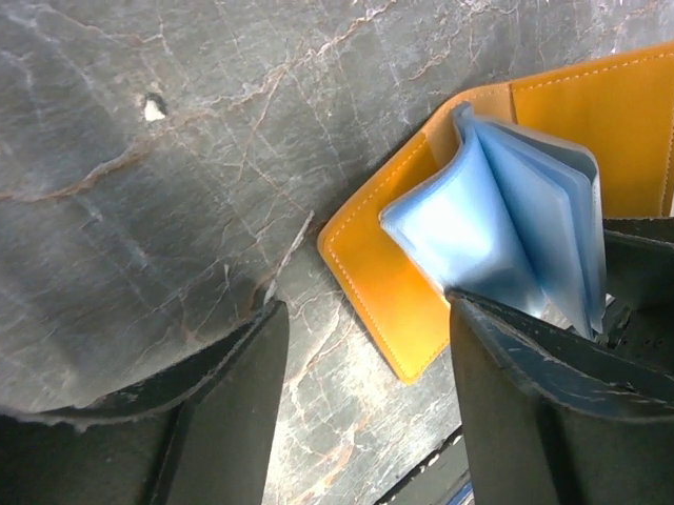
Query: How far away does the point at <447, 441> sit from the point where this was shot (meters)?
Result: 0.265 meters
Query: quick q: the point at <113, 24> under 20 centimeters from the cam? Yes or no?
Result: yes
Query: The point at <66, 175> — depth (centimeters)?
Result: 10.5 centimeters
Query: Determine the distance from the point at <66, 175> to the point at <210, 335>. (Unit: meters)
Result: 0.059 meters
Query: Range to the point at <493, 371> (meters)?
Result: 0.093 meters
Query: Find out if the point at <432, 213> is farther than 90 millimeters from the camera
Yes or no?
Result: yes
